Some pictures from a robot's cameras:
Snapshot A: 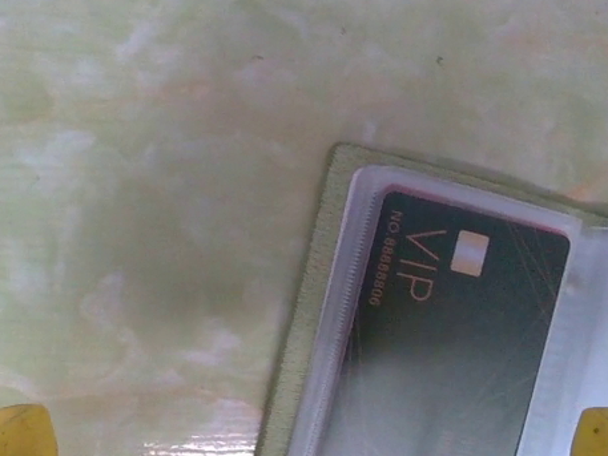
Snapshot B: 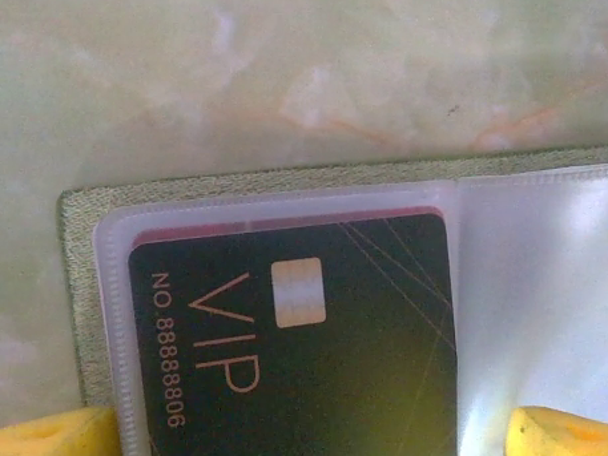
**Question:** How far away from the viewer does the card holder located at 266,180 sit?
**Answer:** 0.100m.

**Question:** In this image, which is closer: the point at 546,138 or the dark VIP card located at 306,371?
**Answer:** The dark VIP card located at 306,371.

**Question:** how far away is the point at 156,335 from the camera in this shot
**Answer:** 0.086m.

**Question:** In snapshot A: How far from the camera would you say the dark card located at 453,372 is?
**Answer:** 0.139m.

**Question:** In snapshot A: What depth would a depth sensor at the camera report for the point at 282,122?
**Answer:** 0.142m.

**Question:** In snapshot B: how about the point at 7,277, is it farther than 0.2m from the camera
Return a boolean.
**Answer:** False

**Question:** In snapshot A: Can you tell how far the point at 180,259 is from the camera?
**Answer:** 0.140m.

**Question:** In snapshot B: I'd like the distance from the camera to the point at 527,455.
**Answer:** 0.085m.

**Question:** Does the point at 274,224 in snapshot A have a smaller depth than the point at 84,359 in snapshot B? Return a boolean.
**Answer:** False

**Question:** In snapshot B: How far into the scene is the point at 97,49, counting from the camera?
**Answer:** 0.094m.

